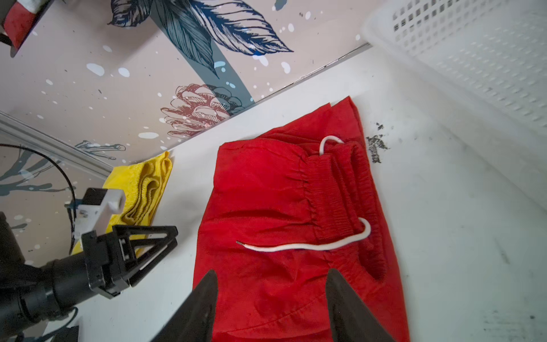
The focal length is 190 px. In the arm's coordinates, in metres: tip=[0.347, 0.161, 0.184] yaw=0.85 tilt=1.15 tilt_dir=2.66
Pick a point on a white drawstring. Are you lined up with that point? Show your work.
White drawstring: at (356, 238)
Spot straight below the gripper: (340, 298)
Error right in the picture ≈ 0.035 m
Error up in the picture ≈ 0.051 m
Picture right, in the arm's axes = (cos(yaw), sin(yaw)) = (cos(0.85), sin(0.85)) = (0.660, 0.751)
Picture up, in the arm's axes = (-sin(yaw), cos(yaw)) = (-0.751, 0.660)
Move = error right × picture right + error up × picture up = 0.035 × (0.660, 0.751) + 0.051 × (-0.751, 0.660) = (-0.015, 0.060) m
New position = tip + move = (0.347, 0.161) + (-0.015, 0.060) = (0.332, 0.221) m
Length of the move = √((-0.015)² + 0.060²) = 0.062 m
Lined up (within 0.02 m)? 0.062 ≥ 0.02, so no
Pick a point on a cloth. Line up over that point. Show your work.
Cloth: at (289, 195)
Spot straight below the gripper: (340, 298)
Error right in the picture ≈ -0.044 m
Error up in the picture ≈ 0.123 m
Picture right, in the arm's axes = (cos(yaw), sin(yaw)) = (cos(0.85), sin(0.85)) = (0.660, 0.751)
Picture up, in the arm's axes = (-sin(yaw), cos(yaw)) = (-0.751, 0.660)
Move = error right × picture right + error up × picture up = -0.044 × (0.660, 0.751) + 0.123 × (-0.751, 0.660) = (-0.121, 0.048) m
New position = tip + move = (0.347, 0.161) + (-0.121, 0.048) = (0.226, 0.209) m
Length of the move = √((-0.121)² + 0.048²) = 0.130 m
Lined up to begin with (within 0.02 m)? 0.130 ≥ 0.02, so no
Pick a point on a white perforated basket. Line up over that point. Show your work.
White perforated basket: at (471, 45)
Spot straight below the gripper: (340, 298)
Error right in the picture ≈ 0.250 m
Error up in the picture ≈ 0.279 m
Picture right, in the arm's axes = (cos(yaw), sin(yaw)) = (cos(0.85), sin(0.85)) = (0.660, 0.751)
Picture up, in the arm's axes = (-sin(yaw), cos(yaw)) = (-0.751, 0.660)
Move = error right × picture right + error up × picture up = 0.250 × (0.660, 0.751) + 0.279 × (-0.751, 0.660) = (-0.045, 0.372) m
New position = tip + move = (0.347, 0.161) + (-0.045, 0.372) = (0.302, 0.533) m
Length of the move = √((-0.045)² + 0.372²) = 0.375 m
Lined up to begin with (within 0.02 m)? 0.375 ≥ 0.02, so no
